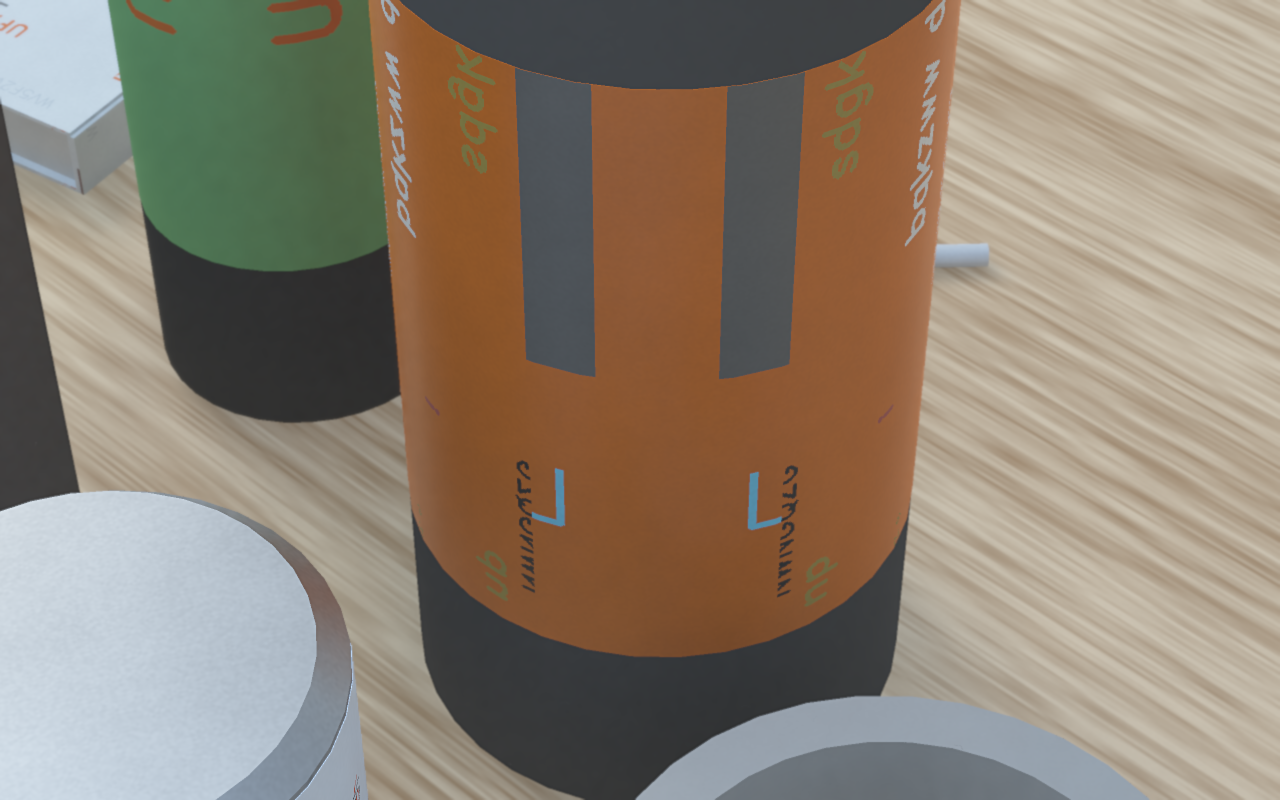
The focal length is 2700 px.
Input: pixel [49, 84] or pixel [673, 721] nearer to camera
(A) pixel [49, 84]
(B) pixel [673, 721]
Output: (B)
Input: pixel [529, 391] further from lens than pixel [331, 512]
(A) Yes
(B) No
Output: (B)
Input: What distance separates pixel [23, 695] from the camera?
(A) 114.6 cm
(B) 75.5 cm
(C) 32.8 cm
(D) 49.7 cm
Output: (C)
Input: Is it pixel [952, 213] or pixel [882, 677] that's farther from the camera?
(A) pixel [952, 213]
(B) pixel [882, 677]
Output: (A)
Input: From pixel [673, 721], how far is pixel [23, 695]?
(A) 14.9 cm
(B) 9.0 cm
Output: (A)
